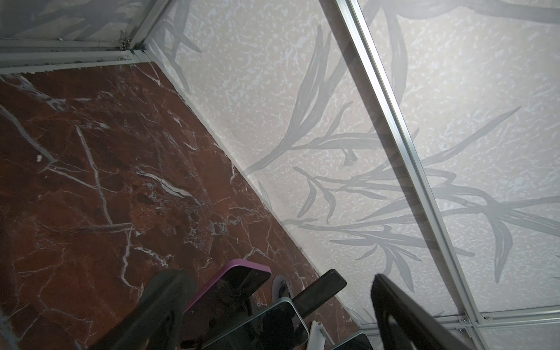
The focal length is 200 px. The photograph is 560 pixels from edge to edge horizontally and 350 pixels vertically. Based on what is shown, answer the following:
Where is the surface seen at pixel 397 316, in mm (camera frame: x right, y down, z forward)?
(45, 50, 74)

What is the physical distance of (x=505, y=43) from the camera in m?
0.35

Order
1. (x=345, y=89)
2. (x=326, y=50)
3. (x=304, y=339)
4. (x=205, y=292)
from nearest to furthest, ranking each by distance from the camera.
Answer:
(x=205, y=292), (x=304, y=339), (x=326, y=50), (x=345, y=89)

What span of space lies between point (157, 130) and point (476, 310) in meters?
1.02

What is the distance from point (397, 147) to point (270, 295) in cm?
42.7

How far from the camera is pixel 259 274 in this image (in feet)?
0.76

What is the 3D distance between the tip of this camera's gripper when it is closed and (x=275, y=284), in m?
0.44

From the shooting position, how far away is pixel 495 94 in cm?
38.6

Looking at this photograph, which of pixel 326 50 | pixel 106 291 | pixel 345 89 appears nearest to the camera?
pixel 106 291

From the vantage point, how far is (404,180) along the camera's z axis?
508 millimetres

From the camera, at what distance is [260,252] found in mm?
491

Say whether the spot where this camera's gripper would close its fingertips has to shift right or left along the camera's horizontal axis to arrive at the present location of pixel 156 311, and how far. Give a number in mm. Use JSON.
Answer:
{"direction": "left", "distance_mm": 45}

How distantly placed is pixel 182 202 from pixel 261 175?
0.26 meters

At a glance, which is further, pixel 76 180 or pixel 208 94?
pixel 208 94

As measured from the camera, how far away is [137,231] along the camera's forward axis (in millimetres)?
289

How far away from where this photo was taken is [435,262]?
0.61 metres

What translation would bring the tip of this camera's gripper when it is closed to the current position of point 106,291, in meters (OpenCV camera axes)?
(-0.208, 0.082, 0.144)

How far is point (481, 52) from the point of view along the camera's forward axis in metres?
0.36

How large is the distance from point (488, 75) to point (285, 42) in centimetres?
39.7

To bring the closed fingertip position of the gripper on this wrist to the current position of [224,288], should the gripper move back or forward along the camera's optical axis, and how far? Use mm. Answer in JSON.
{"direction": "forward", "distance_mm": 124}

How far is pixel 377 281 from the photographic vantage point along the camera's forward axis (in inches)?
3.54

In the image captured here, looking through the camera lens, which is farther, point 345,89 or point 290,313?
point 345,89

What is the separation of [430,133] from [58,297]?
655mm

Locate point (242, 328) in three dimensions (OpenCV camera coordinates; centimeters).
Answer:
(-5.1, 20.1, 27.3)

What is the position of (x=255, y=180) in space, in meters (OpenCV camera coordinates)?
(-0.072, 0.016, 0.598)

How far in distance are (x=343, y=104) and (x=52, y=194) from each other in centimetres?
49.9
